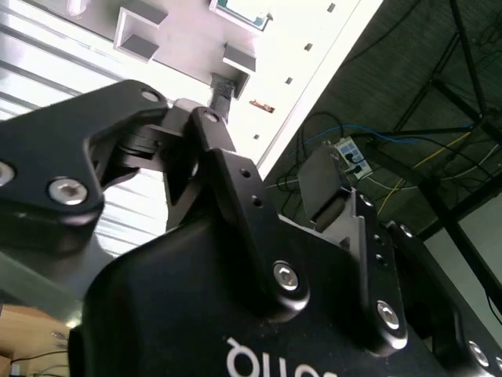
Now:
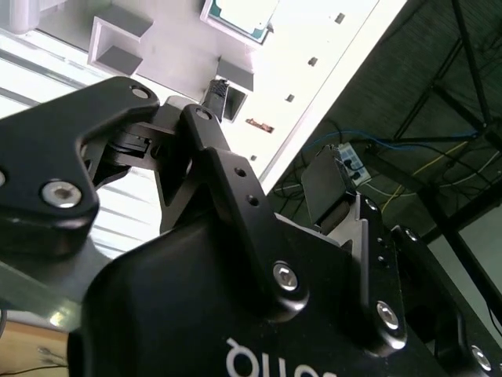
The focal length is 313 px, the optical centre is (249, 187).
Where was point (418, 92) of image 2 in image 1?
[417, 86]
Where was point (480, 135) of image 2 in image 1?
[476, 126]
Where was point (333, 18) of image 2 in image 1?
[325, 8]
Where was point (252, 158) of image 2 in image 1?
[255, 137]
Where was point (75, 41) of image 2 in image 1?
[101, 30]
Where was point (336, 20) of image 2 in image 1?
[328, 10]
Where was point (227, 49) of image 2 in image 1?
[233, 36]
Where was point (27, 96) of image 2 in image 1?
[54, 80]
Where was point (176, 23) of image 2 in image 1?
[188, 13]
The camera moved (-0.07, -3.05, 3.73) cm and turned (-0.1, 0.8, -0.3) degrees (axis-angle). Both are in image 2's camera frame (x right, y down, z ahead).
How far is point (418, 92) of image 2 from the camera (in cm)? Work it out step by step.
In image 1: (417, 86)
Lens distortion: small
Corrected for the turn = (417, 86) rotated by (0.1, -0.8, 0.3) degrees = (412, 87)
Parallax in x = 412 − 418 = -6 px, too small to triangulate
Depth ≈ 114.2 cm
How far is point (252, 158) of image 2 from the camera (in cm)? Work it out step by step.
In image 1: (255, 137)
Lens distortion: small
Corrected for the turn = (255, 137) rotated by (0.1, -0.8, 0.3) degrees = (251, 136)
Parallax in y = 136 − 158 = -22 px
Pixels from centre = 136 − 187 = -51 px
Depth = (focal length × move down − pixels from centre × move ahead) ÷ parallax = (313 × (-3.05) − (-51) × 3.73) ÷ (-22) = (-954.65 − (-190.23)) ÷ (-22) = -764.42 ÷ (-22) = 34.7 cm
